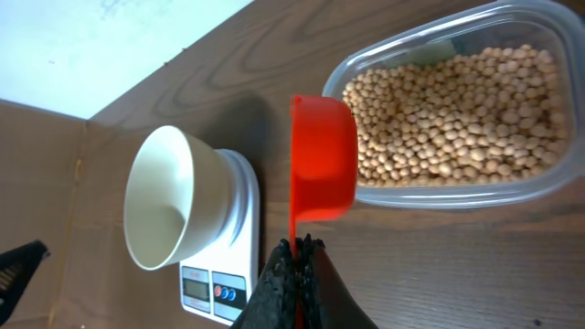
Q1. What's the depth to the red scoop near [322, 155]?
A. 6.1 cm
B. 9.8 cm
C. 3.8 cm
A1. B.

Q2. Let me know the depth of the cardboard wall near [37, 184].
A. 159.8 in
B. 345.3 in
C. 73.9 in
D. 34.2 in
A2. D.

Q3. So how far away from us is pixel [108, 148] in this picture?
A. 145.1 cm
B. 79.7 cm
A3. B.

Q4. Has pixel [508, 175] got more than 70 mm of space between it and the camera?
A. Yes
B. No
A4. A.

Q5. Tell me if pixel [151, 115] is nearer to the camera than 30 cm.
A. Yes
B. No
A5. B.

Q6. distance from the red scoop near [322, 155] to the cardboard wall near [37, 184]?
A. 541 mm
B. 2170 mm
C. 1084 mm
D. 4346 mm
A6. C.

